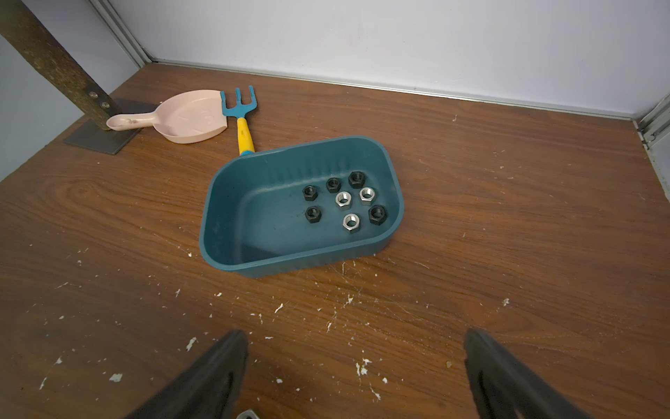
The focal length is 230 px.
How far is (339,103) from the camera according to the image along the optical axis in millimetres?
523

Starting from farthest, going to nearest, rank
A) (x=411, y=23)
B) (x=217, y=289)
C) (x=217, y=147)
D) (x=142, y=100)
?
(x=142, y=100) → (x=217, y=147) → (x=411, y=23) → (x=217, y=289)

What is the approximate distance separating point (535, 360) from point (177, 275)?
458 mm

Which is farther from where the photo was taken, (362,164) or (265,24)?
(265,24)

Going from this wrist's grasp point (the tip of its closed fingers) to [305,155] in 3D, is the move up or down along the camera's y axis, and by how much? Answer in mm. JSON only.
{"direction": "up", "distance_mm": 130}

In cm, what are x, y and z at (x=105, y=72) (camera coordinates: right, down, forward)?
(-61.2, -32.6, 59.3)

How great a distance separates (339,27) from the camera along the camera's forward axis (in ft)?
1.534

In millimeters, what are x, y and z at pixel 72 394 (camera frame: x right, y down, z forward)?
(-318, 197, 271)

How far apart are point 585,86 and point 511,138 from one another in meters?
0.160

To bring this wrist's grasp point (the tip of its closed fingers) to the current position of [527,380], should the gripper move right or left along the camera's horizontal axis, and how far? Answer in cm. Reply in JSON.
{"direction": "right", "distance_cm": 4.7}

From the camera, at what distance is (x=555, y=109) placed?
463 millimetres

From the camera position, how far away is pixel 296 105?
1.754 ft

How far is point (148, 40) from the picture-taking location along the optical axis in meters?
0.623

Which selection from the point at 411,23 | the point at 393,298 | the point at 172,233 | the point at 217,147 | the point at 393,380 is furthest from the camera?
the point at 217,147

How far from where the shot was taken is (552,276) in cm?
29.2

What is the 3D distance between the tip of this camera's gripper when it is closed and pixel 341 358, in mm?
199

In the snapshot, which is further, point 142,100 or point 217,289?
point 142,100

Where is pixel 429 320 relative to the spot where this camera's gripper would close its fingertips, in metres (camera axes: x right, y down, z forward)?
(0.093, 0.069, 0.183)

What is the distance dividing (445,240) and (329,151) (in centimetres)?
20.7

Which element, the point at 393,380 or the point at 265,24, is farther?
the point at 265,24

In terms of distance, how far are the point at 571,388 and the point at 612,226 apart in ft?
0.723

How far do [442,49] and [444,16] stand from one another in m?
0.050

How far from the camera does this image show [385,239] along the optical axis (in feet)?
0.884

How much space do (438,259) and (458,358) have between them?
107mm

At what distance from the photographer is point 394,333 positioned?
0.895 feet

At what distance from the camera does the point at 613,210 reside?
0.332 meters

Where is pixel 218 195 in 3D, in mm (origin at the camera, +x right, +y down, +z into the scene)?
(-182, -21, 334)
